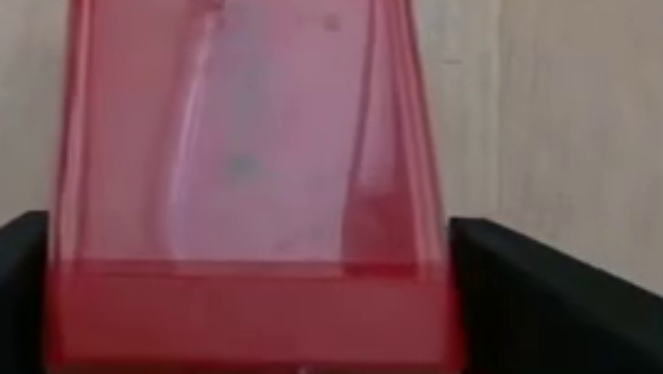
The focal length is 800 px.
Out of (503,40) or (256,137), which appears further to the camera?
(503,40)

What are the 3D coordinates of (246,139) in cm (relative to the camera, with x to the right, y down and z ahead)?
(-1.0, -0.5, 9.3)

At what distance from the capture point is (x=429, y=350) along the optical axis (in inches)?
3.54

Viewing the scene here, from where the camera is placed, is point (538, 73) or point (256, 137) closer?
point (256, 137)

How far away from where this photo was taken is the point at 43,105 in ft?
0.373

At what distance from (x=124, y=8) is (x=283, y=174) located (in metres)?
0.029

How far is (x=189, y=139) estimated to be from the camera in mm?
92

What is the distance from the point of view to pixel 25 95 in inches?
4.47

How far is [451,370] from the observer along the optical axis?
92mm

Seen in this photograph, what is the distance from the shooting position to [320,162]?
94 mm

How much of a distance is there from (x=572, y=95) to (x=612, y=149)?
0.40 inches

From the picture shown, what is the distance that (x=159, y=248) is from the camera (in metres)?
0.086

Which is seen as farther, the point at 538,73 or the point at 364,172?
the point at 538,73

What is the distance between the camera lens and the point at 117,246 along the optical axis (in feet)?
0.280

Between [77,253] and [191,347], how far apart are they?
0.051 feet

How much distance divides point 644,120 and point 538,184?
2.2 centimetres

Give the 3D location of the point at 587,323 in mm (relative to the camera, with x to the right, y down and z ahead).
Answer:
(23, 12, 80)

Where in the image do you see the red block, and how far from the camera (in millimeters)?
(251,154), 93 millimeters
